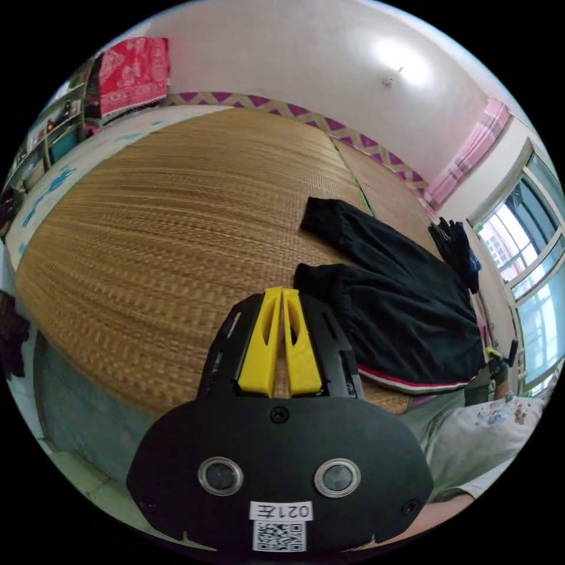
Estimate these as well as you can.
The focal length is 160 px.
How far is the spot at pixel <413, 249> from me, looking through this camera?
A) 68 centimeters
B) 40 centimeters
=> B)
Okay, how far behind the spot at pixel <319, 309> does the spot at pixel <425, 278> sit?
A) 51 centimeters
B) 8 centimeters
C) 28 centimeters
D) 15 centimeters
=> C)
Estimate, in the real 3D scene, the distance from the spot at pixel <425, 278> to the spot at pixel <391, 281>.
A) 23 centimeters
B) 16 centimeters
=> A)
